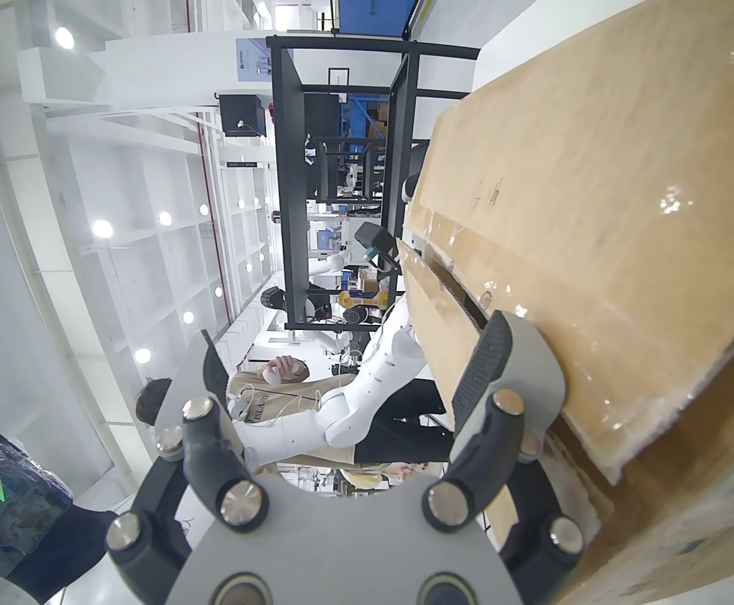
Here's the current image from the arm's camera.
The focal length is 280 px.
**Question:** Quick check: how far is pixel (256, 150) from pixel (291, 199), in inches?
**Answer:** 184.4 in.

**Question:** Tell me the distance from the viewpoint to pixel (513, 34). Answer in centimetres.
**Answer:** 37.7 cm.

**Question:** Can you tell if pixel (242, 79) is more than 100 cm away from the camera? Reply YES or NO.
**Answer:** YES.

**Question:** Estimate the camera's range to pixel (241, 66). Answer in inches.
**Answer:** 111.2 in.

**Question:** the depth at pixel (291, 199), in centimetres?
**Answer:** 79.0 cm.

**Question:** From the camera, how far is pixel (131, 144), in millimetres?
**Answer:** 3670 mm.

